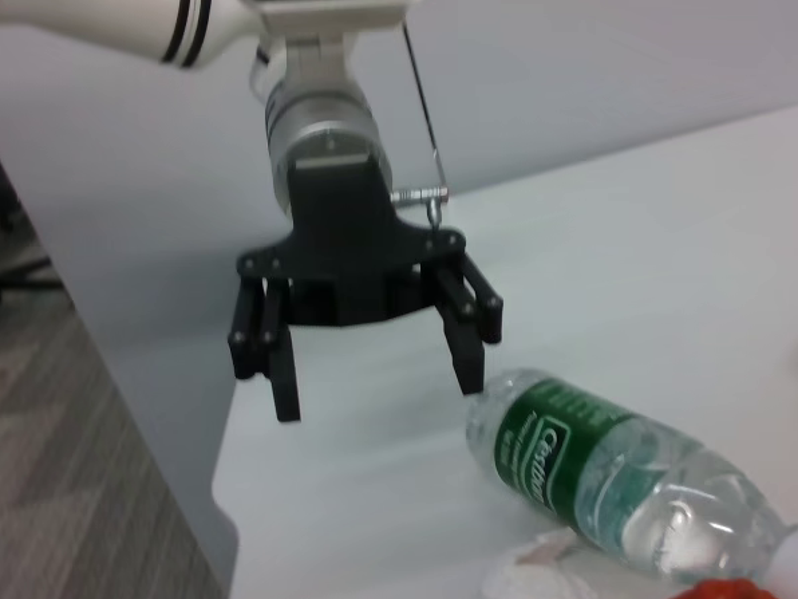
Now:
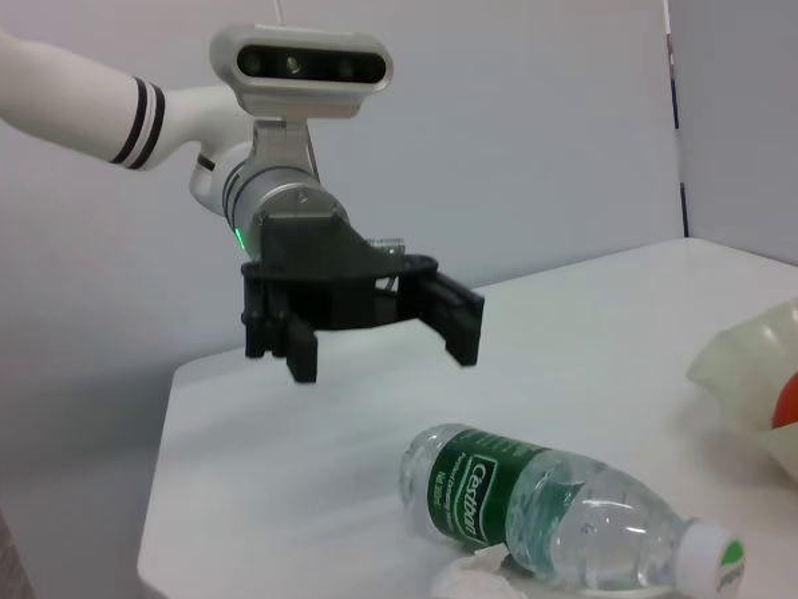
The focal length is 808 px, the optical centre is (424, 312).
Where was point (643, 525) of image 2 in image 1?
[732, 523]
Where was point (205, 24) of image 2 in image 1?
out of view
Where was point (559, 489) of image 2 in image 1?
[637, 474]
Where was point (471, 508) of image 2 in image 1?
[539, 477]
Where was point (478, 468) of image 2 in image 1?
[549, 434]
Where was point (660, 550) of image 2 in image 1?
[750, 555]
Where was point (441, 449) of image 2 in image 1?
[513, 401]
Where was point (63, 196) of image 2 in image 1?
[140, 67]
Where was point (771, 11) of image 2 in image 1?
out of view
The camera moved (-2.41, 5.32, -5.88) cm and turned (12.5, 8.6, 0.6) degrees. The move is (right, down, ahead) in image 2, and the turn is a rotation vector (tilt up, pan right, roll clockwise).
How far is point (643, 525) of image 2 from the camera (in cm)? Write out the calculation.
Match in image 1: (732, 523)
Lens distortion: small
With the camera's turn undone = (732, 523) rotated by (-12.5, -8.6, -0.6) degrees = (622, 708)
Parallax in y = 708 - 525 = 183 px
Pixels from centre = 708 - 312 = 396 px
Depth = (focal length · move down - pixels from centre · move ahead) / parallax = (808 · 5.32 - 396 · (-5.88)) / 183 = (4298.56 - (-2328.48)) / 183 = 6627.04 / 183 = 36.2 cm
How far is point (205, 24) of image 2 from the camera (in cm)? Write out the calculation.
Match in image 1: out of view, so can't triangulate
Estimated depth ≈ 79.1 cm
